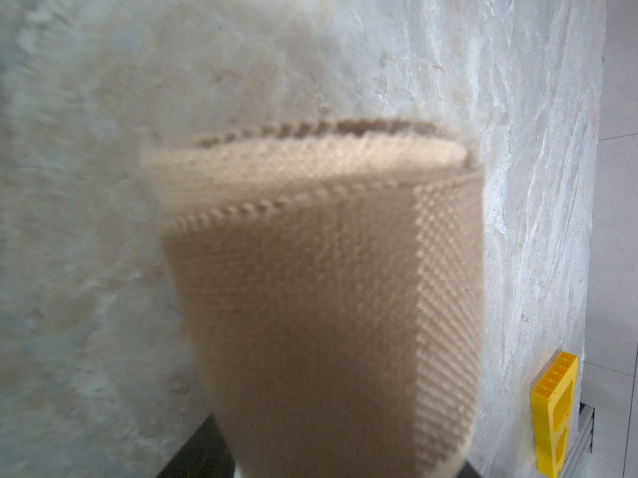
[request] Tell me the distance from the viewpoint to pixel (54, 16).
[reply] Roughly 2.5 in.
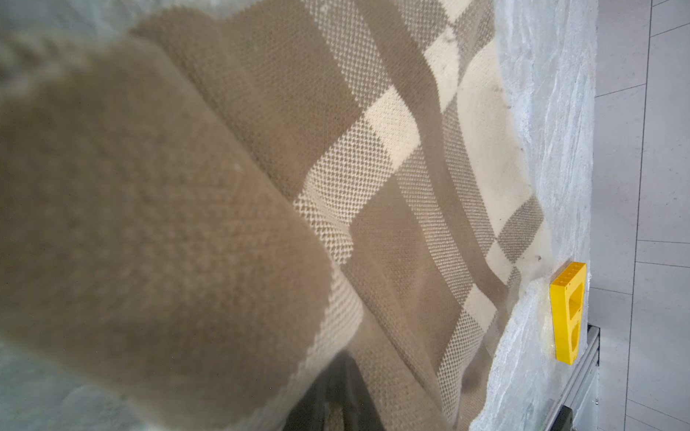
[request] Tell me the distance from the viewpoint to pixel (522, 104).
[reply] Roughly 9.4 in.
